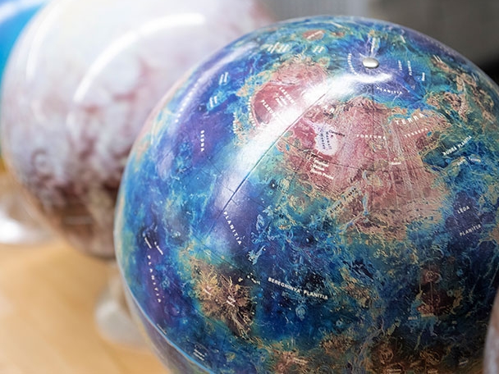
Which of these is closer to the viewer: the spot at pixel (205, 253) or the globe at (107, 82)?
The spot at pixel (205, 253) is in front.

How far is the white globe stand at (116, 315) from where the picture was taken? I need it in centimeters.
134.6 centimetres from the camera.

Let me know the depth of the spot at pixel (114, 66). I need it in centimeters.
I'd say 120.7 centimetres.

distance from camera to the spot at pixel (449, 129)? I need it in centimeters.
Its depth is about 98.7 centimetres.

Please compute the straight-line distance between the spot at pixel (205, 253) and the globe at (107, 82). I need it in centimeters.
~27.0 centimetres

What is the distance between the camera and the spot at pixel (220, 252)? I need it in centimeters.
Maybe 99.3 centimetres.

